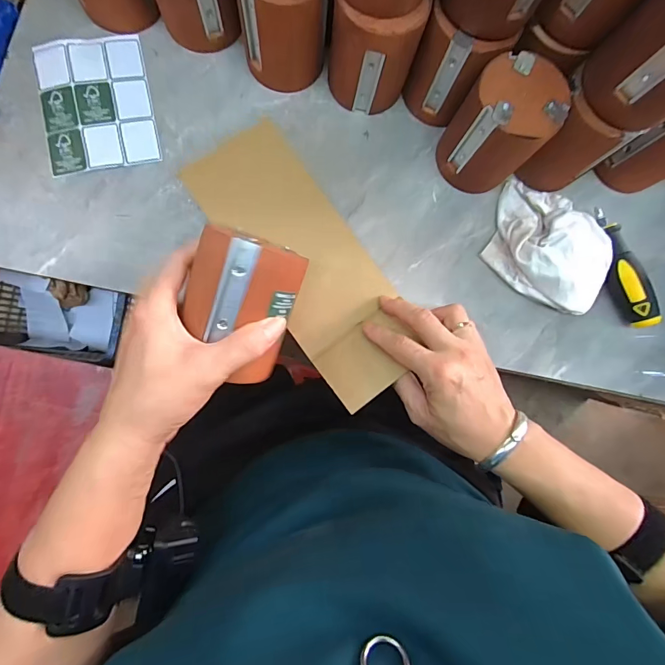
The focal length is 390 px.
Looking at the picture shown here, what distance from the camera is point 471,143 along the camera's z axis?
13.42 inches

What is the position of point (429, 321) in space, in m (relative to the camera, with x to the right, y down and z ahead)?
(0.083, -0.010, 0.329)

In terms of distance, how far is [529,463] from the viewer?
0.995 feet

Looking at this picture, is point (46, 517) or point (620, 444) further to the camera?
point (620, 444)

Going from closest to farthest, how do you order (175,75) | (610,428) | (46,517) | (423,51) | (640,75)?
(46,517)
(640,75)
(423,51)
(175,75)
(610,428)

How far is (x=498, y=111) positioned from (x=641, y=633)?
332 millimetres

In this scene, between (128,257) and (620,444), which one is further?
(620,444)

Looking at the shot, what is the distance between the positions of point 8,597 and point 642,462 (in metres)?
1.392

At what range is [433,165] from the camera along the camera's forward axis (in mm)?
397

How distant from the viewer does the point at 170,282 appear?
267mm

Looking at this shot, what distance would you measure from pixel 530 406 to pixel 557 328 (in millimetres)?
834

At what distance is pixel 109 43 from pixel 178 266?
28.6 cm

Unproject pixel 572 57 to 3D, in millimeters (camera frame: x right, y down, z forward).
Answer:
(201, -230, 311)

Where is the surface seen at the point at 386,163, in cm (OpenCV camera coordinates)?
(5.7, -17.7, 39.4)

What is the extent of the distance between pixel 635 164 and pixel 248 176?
381 mm

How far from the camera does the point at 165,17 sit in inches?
14.48

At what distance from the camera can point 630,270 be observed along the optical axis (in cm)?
37.3

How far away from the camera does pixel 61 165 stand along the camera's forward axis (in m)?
0.366

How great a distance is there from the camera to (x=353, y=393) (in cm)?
34.6

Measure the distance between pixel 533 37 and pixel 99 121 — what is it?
40.3 centimetres

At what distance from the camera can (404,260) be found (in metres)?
0.388

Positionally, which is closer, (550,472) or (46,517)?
(46,517)

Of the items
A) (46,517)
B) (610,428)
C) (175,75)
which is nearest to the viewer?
(46,517)
